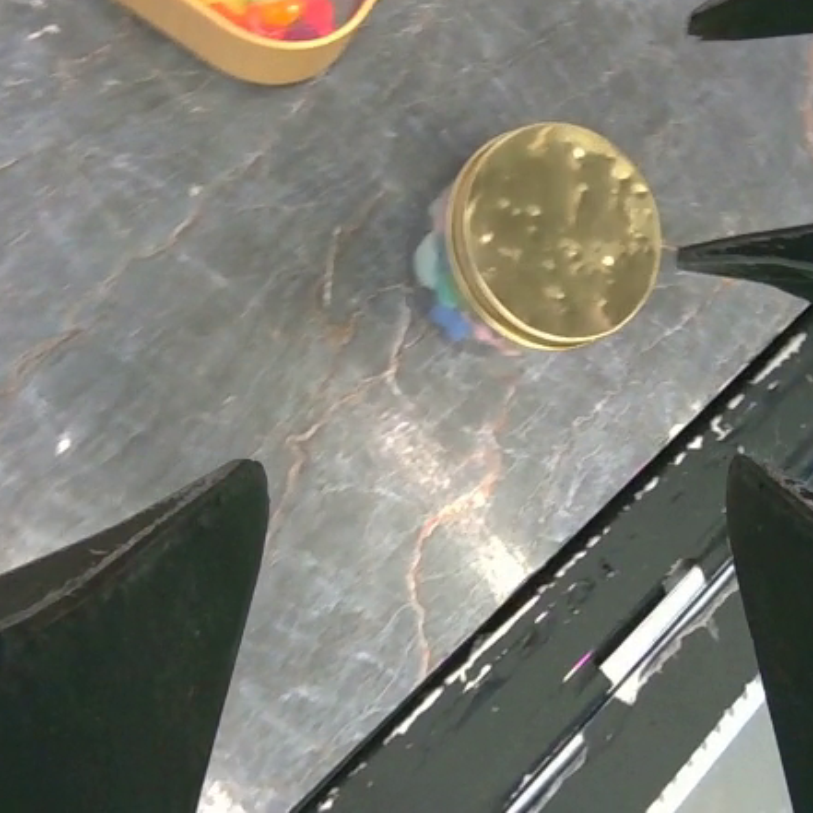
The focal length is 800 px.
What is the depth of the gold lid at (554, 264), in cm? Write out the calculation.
True span ≈ 8.4 cm
Endpoints: (554, 124), (554, 349)
Apparent span = 349 - 124 = 225 px
Distance from the camera = focal length × true span / apparent span = 800 × 8.4 / 225 = 29.9 cm
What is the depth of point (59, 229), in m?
0.285
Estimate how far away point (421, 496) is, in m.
0.333
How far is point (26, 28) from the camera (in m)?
0.285
